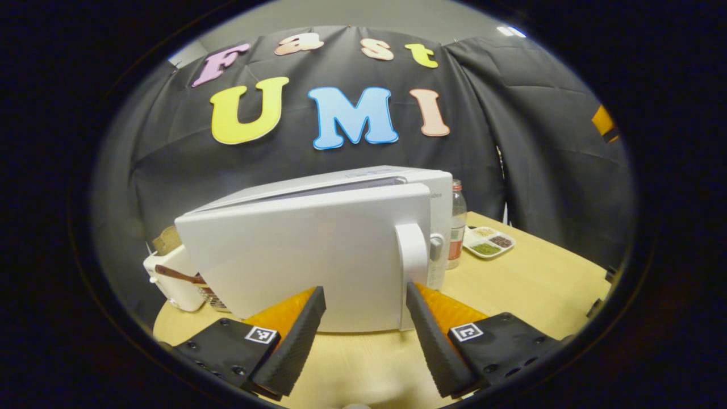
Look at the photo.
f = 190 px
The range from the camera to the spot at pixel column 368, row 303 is 19.1 cm.
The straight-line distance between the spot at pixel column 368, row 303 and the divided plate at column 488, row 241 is 45.9 cm.
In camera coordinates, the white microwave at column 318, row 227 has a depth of 15.6 cm.
